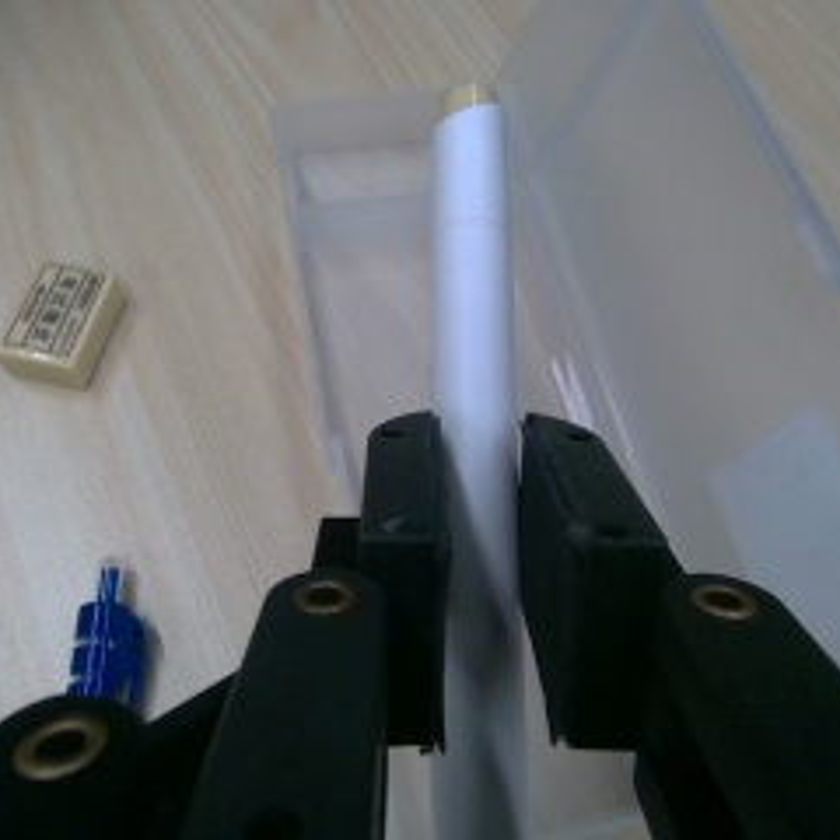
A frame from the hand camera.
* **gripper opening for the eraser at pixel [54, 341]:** 23 mm.
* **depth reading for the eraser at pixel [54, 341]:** 199 mm.
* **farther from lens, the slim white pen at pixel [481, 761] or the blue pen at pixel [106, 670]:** The blue pen.
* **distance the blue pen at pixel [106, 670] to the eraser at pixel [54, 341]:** 87 mm.
